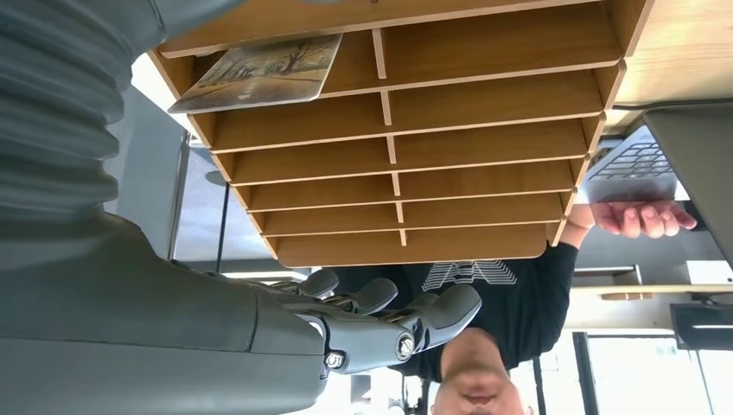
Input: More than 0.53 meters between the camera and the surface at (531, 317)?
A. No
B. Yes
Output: B.
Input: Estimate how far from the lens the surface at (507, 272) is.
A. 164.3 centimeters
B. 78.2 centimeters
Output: B.
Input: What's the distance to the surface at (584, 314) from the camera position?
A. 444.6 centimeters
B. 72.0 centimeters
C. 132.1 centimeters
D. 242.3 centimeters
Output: D.
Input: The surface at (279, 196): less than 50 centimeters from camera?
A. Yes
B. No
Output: A.
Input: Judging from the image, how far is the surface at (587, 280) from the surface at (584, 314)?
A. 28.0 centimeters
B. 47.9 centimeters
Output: A.
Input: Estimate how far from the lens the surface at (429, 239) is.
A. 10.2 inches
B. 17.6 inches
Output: A.
